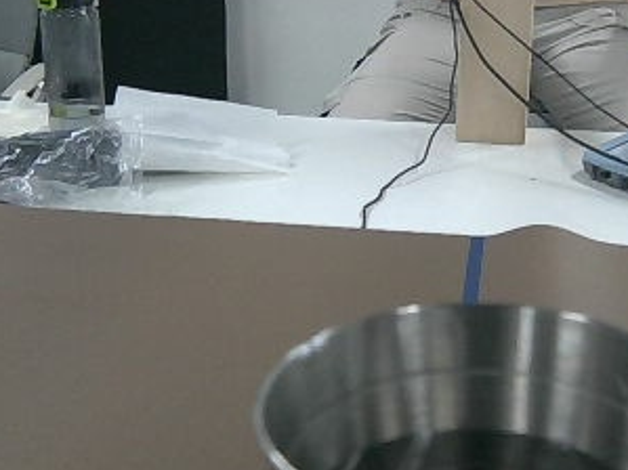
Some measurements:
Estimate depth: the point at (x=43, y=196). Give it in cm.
around 100.5 centimetres

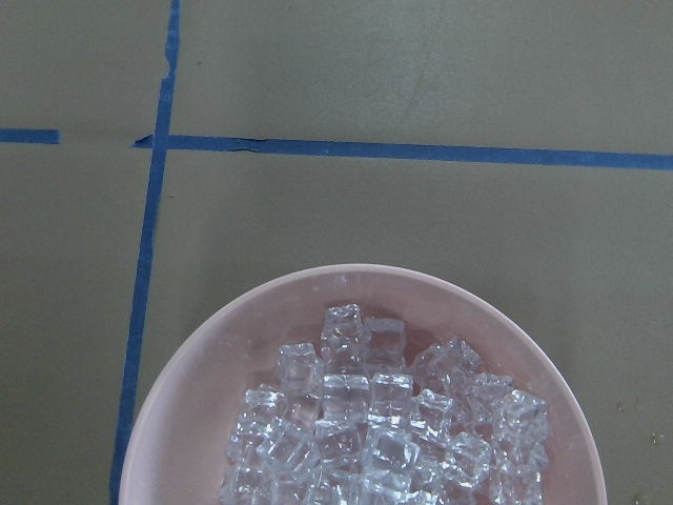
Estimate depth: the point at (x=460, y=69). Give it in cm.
around 33.1 centimetres

